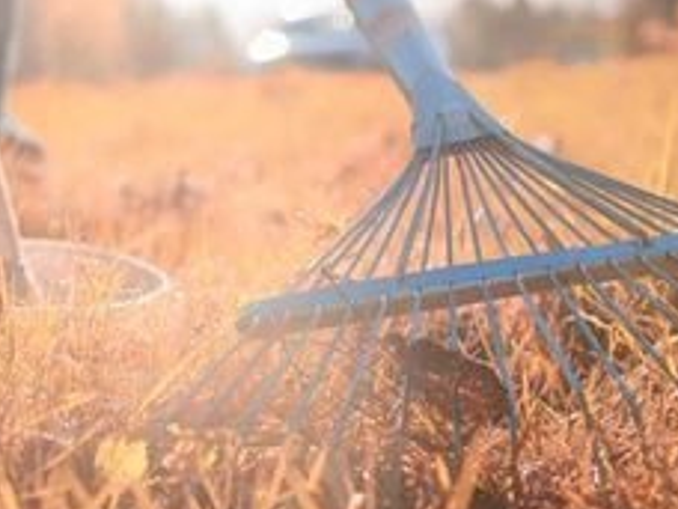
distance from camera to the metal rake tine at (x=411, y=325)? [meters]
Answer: Estimated at 0.92 m.
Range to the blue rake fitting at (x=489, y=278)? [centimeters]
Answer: I'd say 95 cm.
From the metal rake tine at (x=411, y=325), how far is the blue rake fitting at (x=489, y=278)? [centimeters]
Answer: roughly 5 cm
